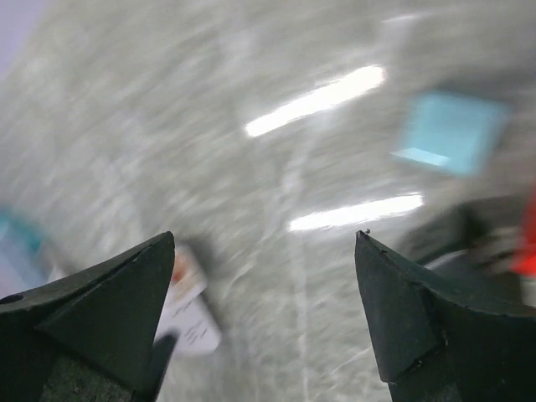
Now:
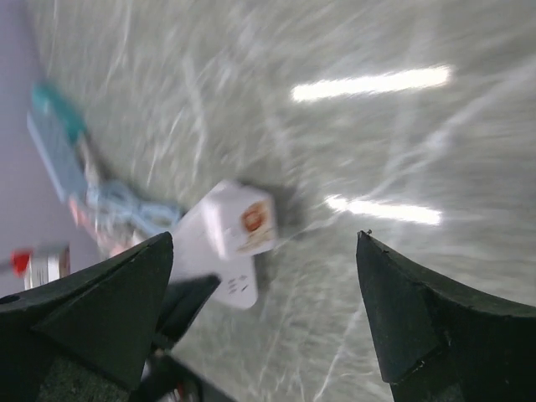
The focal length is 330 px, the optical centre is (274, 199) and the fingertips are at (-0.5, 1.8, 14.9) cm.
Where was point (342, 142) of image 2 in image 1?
[234, 197]
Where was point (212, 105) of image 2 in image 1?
[135, 192]
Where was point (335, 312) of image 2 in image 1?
[287, 340]
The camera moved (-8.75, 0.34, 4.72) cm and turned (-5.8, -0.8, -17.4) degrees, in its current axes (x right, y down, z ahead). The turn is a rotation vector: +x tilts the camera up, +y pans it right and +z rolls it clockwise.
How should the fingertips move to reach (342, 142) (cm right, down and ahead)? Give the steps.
In image 1: (234, 197)
Lens distortion: small
Without the rotation = (234, 197) rotated by (5.8, 0.8, 17.4) degrees = (246, 153)
Parallax in x = 246 - 342 = -96 px
Pixels from centre = 246 - 274 = -28 px
Depth = (focal length * move right - pixels from centre * move ahead) / parallax = (330 * (-8.75) - (-28) * 4.72) / (-96) = (-2887.5 - (-132.16)) / (-96) = -2755.34 / (-96) = 28.7 cm
Right of the camera = (x - centre x) * depth / focal length = (342 - 274) * 28.7 / 330 = 5.9 cm
Down from the camera = (y - centre y) * depth / focal length = (142 - 199) * 28.7 / 330 = -5.0 cm
Offset = (right, down, depth) - fingertips = (5.9, -5.0, 28.7) - (-0.5, 1.8, 14.9) = (6.4, -6.8, 13.8) cm
Would closing now pinch that exact spot? no
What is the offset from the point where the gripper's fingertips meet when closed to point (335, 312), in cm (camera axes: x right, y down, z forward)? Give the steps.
In image 1: (287, 340)
Lens distortion: small
Without the rotation = (287, 340) rotated by (5.8, 0.8, 17.4) degrees = (255, 301)
Parallax in x = 255 - 335 = -80 px
Pixels from centre = 255 - 274 = -19 px
Depth = (focal length * move right - pixels from centre * move ahead) / parallax = (330 * (-8.75) - (-19) * 4.72) / (-80) = (-2887.5 - (-89.68)) / (-80) = -2797.82 / (-80) = 35.0 cm
Right of the camera = (x - centre x) * depth / focal length = (335 - 274) * 35.0 / 330 = 6.5 cm
Down from the camera = (y - centre y) * depth / focal length = (312 - 199) * 35.0 / 330 = 12.0 cm
Offset = (right, down, depth) - fingertips = (6.5, 12.0, 35.0) - (-0.5, 1.8, 14.9) = (7.0, 10.2, 20.1) cm
Would closing now pinch that exact spot? no
